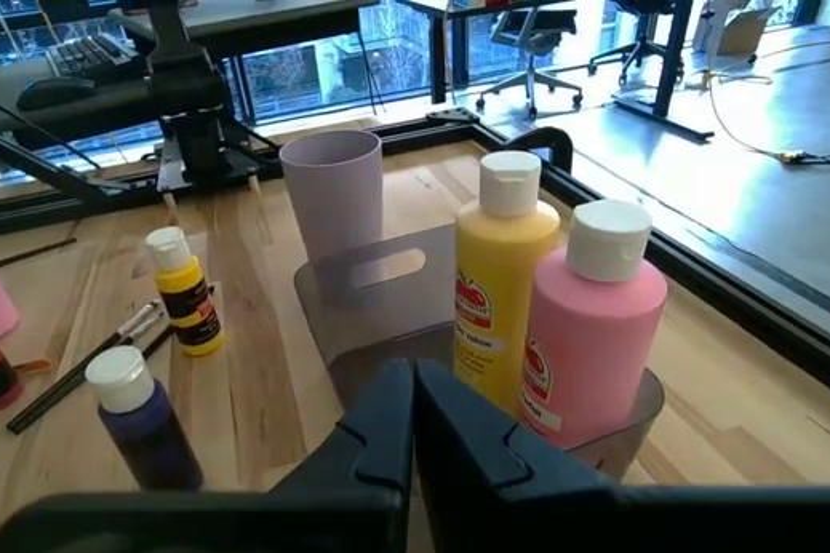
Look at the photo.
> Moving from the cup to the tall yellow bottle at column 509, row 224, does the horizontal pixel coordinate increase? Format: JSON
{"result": "yes"}
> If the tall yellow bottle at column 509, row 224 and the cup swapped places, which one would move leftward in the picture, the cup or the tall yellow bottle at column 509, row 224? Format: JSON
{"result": "the tall yellow bottle"}
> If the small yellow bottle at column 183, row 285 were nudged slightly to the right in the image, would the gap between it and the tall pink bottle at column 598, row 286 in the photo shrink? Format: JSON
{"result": "yes"}
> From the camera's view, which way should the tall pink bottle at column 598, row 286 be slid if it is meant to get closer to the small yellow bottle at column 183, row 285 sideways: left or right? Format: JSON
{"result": "left"}
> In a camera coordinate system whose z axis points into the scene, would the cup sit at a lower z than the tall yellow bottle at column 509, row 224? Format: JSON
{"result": "no"}
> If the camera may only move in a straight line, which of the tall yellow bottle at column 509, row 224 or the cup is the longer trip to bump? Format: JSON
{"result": "the cup"}
